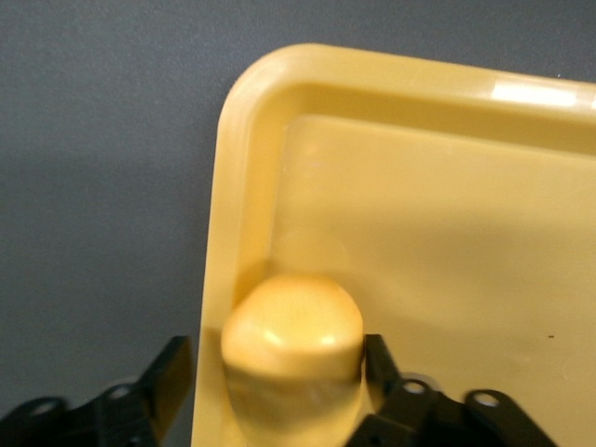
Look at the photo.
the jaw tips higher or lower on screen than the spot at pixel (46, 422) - higher
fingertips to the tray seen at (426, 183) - 10.9 cm
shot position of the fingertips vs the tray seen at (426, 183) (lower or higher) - lower
